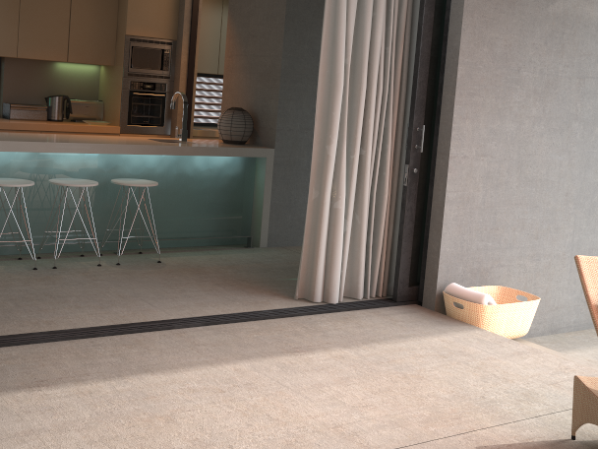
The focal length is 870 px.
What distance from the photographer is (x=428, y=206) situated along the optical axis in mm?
6236

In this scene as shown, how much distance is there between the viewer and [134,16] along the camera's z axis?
29.3ft

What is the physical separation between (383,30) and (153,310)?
246 cm

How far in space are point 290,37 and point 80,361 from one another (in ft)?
13.4

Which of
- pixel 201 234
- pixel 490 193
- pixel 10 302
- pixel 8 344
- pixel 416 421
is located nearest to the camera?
pixel 416 421

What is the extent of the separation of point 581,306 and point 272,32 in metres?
3.53

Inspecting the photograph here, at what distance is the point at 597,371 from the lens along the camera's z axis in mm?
5128

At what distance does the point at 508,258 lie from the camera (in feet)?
21.5

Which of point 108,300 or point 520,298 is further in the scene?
point 520,298

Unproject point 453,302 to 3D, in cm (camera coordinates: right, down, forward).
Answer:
(107, 54, 610)

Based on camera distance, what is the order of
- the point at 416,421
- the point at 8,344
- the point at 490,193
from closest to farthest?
the point at 416,421 → the point at 8,344 → the point at 490,193

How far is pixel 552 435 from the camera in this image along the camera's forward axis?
409cm

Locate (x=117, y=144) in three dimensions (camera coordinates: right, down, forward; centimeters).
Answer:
(-145, -64, 689)

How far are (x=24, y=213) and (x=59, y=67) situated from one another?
2.96 m

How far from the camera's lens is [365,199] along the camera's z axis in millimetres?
6105

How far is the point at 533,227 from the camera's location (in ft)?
21.9

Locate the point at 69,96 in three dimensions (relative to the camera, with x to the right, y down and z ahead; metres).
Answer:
(-2.50, -1.39, 9.31)

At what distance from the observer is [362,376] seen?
467 centimetres

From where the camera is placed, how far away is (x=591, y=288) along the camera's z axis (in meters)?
3.99

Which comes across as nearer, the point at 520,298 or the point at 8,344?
the point at 8,344

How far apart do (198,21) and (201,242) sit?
2803mm

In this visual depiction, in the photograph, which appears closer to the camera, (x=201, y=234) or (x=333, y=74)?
(x=333, y=74)

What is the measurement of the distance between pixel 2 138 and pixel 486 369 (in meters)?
3.97
